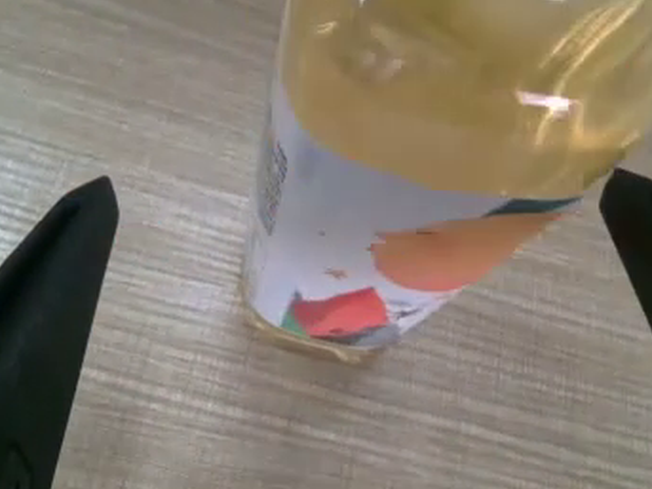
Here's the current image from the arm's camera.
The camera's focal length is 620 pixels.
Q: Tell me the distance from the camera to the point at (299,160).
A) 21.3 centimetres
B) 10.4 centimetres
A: B
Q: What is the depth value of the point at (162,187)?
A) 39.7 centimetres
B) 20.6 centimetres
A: B
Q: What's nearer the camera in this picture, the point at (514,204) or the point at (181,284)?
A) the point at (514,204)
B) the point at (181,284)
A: A
